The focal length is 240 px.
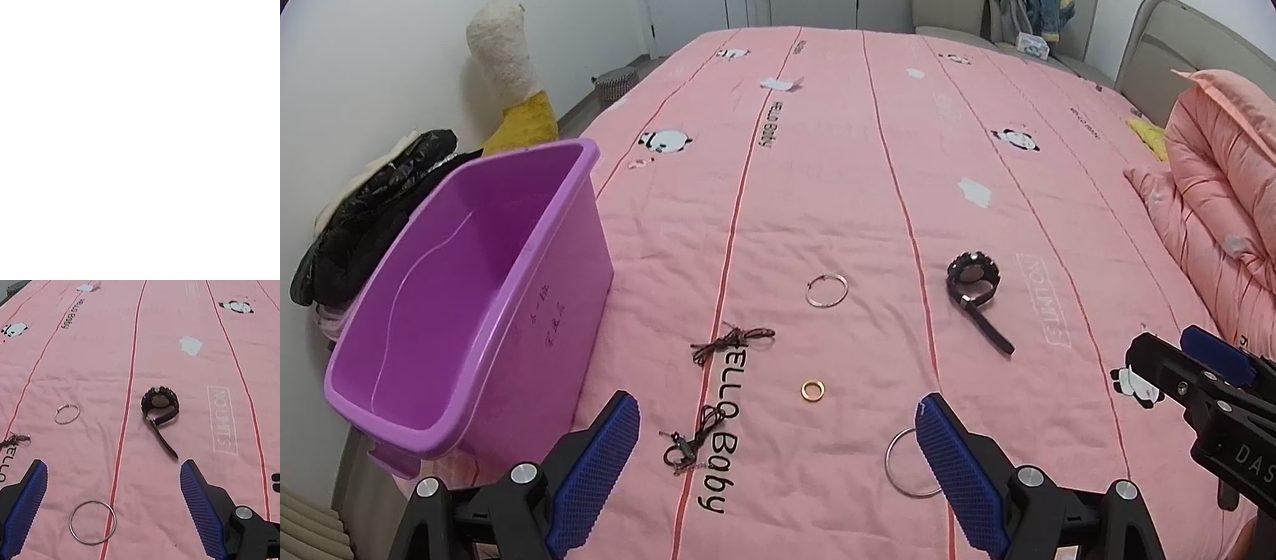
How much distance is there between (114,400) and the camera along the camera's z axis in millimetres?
466

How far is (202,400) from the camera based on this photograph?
45.0 cm

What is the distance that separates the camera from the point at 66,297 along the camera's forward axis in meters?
0.795

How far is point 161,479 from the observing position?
361 mm

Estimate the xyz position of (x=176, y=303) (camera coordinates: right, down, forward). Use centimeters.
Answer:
(12.6, -37.3, 69.4)

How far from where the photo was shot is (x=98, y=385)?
1.627ft

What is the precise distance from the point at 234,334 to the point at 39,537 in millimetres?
643

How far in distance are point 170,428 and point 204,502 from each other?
1.076 feet

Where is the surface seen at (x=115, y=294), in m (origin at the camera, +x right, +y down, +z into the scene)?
(-0.080, -0.457, 0.769)

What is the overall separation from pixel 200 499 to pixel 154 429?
308 millimetres

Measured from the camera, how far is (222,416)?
42.4 cm

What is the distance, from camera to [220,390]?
0.461 metres

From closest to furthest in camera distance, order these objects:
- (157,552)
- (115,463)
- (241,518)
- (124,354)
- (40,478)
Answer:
(241,518) < (40,478) < (157,552) < (115,463) < (124,354)

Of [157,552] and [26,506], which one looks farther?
[157,552]

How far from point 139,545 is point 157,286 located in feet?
2.735

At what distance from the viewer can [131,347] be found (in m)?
0.568

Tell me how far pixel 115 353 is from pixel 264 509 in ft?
1.524

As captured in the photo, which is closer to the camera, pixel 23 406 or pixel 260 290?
pixel 23 406

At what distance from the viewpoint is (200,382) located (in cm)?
47.8

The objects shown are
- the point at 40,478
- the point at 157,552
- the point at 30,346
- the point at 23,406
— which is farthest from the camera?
the point at 30,346

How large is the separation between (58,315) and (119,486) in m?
0.624

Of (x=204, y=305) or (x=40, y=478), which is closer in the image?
(x=40, y=478)

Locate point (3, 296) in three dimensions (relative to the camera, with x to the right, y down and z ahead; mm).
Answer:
(-1491, -1377, 2040)
